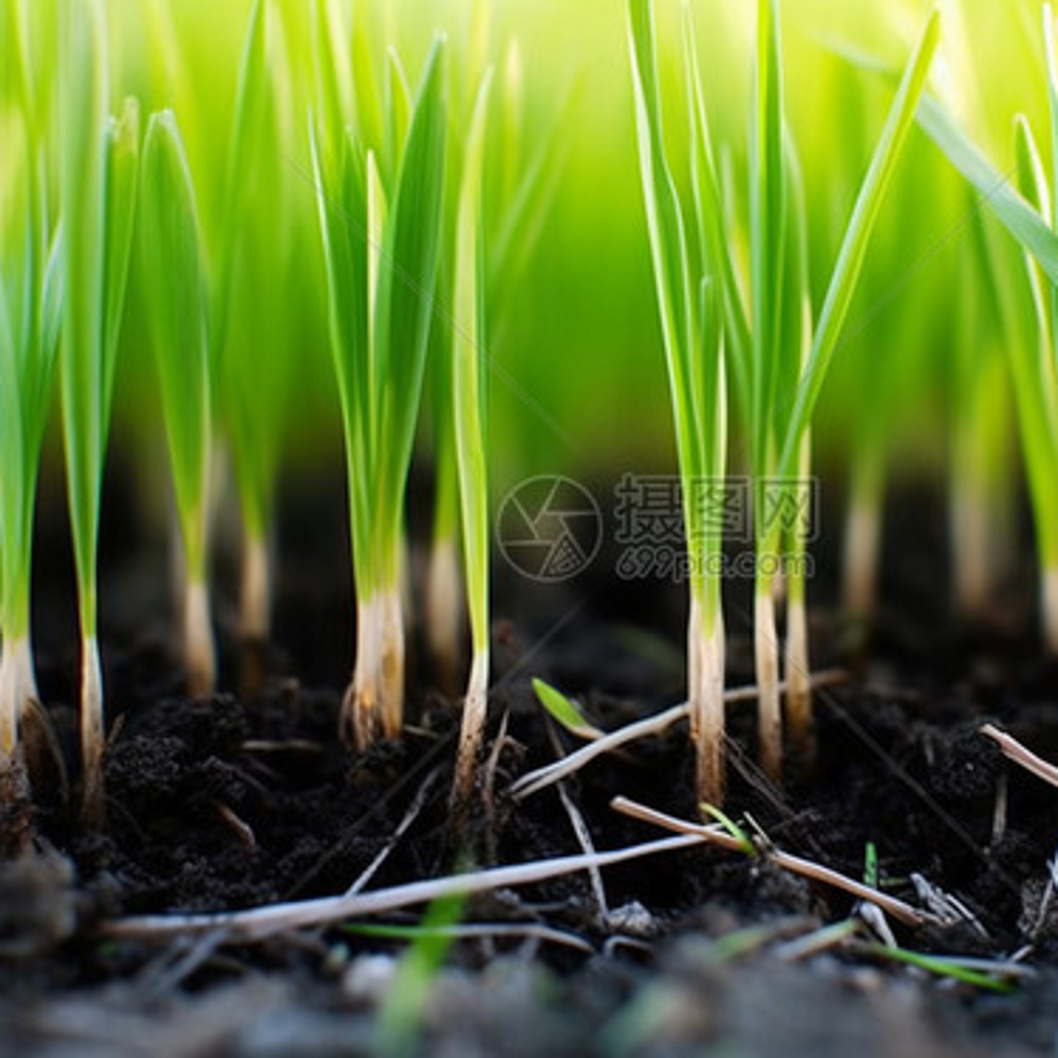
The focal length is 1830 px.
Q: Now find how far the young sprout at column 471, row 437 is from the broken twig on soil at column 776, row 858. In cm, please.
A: roughly 6.2 cm
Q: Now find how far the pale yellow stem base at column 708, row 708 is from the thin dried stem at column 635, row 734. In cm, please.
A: roughly 1.1 cm
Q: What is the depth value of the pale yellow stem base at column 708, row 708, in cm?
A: roughly 22.6 cm
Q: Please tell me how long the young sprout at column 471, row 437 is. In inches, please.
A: roughly 3.4 in
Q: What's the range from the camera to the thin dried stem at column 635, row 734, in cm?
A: roughly 23.1 cm
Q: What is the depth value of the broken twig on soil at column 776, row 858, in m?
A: roughly 0.214 m
